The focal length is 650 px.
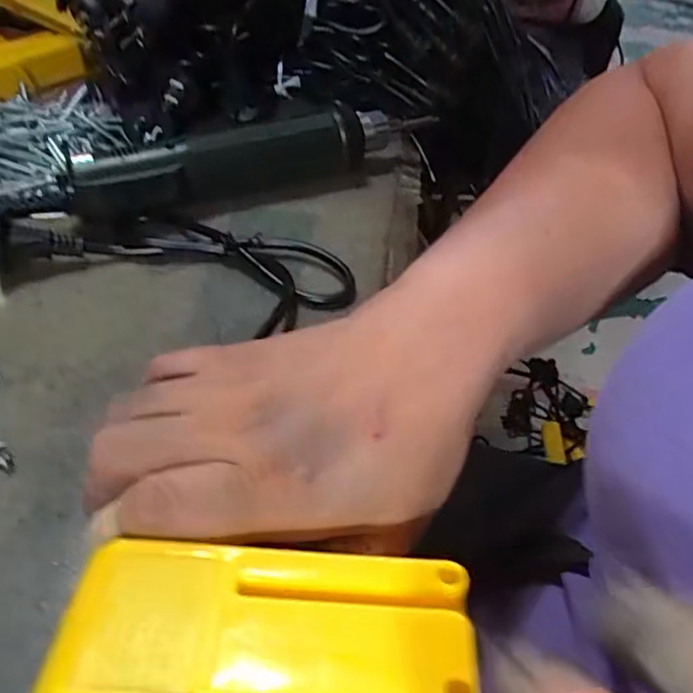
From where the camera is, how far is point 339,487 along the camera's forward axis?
204 millimetres

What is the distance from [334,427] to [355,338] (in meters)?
0.04

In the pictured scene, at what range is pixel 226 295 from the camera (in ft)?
1.16

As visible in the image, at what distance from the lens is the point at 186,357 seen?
242 millimetres

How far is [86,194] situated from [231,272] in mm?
99

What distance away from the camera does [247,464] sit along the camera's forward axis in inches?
7.89

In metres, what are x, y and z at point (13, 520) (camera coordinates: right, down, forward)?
(-0.127, 0.067, 0.246)

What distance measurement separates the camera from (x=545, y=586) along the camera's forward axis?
277mm

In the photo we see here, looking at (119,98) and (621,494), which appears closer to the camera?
(621,494)

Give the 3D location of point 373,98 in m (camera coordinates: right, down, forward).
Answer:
(0.022, -0.201, 0.528)

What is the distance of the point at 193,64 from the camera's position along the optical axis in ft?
1.54

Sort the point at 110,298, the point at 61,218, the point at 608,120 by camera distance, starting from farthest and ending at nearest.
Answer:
the point at 61,218 → the point at 110,298 → the point at 608,120

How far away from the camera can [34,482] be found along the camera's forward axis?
0.26 m

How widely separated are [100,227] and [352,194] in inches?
6.25

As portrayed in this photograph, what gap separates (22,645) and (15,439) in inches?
3.59

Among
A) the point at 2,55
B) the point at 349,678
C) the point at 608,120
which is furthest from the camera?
the point at 2,55

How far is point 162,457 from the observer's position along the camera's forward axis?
200 millimetres

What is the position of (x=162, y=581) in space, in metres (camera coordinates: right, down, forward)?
(-0.051, 0.065, 0.178)

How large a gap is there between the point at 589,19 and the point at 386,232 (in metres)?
0.85

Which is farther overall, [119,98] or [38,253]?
[119,98]

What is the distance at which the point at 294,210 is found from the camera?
41.3 cm

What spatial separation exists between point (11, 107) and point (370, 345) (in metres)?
0.39
